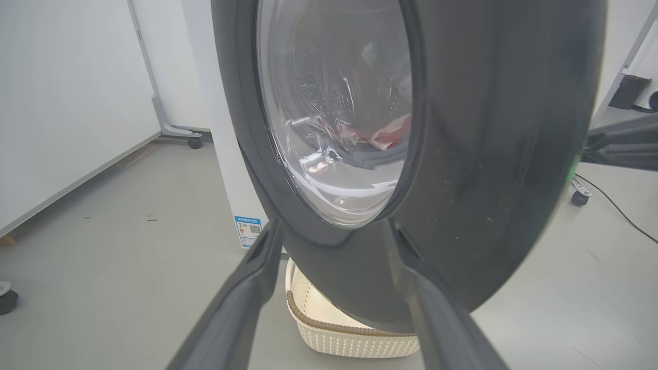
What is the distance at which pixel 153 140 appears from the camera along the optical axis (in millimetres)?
1028

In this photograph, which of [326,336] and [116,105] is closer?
[326,336]

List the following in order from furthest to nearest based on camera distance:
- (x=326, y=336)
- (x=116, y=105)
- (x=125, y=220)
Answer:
(x=116, y=105)
(x=125, y=220)
(x=326, y=336)

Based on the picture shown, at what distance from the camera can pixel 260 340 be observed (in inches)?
17.31

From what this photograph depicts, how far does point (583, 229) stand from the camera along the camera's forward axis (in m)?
0.766

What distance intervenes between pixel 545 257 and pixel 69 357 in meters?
1.067

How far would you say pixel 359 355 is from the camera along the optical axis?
1.372 ft

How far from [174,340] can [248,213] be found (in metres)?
0.279

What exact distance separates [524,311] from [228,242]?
69.8cm

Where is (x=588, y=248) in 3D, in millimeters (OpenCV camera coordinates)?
(766, 187, 699)

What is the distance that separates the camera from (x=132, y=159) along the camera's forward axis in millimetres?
872

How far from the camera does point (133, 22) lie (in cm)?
84.2

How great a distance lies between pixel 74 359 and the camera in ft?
1.239

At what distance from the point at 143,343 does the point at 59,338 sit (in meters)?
0.149

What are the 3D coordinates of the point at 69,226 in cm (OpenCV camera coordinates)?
(-64.9, 10.3, 60.1)

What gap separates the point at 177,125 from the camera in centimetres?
105.8

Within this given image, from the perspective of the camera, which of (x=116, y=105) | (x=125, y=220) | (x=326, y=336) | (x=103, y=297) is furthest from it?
(x=116, y=105)

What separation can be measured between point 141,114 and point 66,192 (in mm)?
381

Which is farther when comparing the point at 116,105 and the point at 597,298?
the point at 116,105

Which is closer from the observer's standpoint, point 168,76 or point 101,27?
point 101,27

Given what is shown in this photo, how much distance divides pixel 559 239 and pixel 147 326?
1064 mm

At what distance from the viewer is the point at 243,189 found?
54.7 centimetres

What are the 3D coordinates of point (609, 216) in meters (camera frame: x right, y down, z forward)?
(1.000, 0.110, 0.838)
